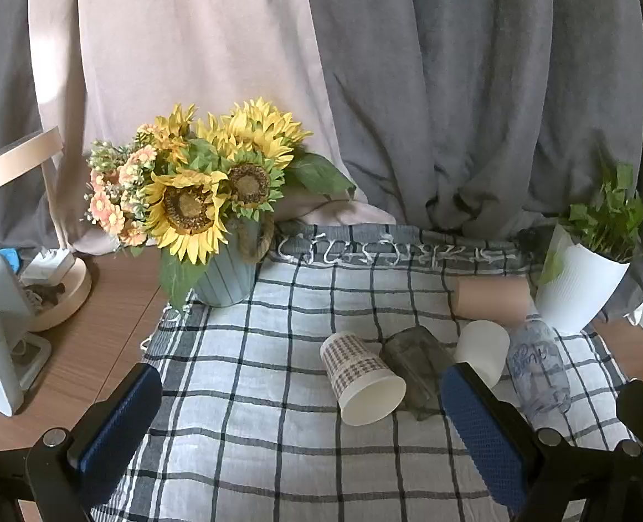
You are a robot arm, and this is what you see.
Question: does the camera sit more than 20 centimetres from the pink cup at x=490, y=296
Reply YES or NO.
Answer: YES

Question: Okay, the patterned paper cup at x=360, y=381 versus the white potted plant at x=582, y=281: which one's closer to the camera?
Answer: the patterned paper cup

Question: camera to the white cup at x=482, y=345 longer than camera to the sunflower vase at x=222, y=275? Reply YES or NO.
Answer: NO

